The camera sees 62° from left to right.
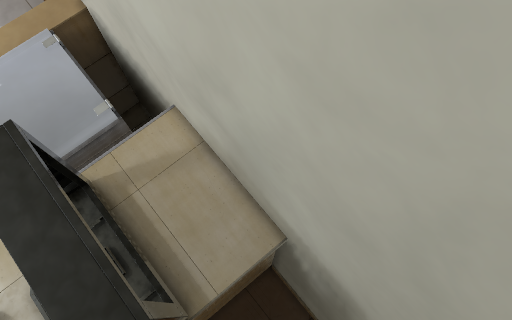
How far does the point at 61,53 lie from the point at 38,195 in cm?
88.4

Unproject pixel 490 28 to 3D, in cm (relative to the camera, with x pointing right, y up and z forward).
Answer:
(13.4, 7.5, 24.5)

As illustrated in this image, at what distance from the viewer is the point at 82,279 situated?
2.614 feet

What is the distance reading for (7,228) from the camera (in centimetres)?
82.9

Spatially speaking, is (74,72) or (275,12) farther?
(74,72)

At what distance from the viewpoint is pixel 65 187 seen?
1226mm

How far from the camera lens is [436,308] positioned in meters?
0.61

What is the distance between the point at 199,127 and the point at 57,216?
1.830 ft

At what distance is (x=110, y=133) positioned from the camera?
1.50 meters

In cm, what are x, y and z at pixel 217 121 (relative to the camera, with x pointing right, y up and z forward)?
(-9.3, 9.3, 103.0)

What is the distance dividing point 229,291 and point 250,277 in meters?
0.21

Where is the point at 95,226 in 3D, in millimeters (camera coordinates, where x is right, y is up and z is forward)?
(-483, -200, 1285)

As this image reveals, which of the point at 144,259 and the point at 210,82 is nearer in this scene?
the point at 210,82

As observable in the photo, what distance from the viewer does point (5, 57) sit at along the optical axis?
1553mm

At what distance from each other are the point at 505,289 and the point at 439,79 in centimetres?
24.5

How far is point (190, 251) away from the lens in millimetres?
1267

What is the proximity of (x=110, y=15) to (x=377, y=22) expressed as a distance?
1199 mm

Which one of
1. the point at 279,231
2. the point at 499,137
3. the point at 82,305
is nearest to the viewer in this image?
the point at 499,137

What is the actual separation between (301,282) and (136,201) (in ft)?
2.45

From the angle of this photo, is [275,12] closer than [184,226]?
Yes

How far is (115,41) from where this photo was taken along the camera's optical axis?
1.63 meters

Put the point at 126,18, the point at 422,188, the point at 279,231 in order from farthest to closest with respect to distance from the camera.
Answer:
the point at 279,231 → the point at 126,18 → the point at 422,188

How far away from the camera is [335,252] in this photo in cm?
89.8
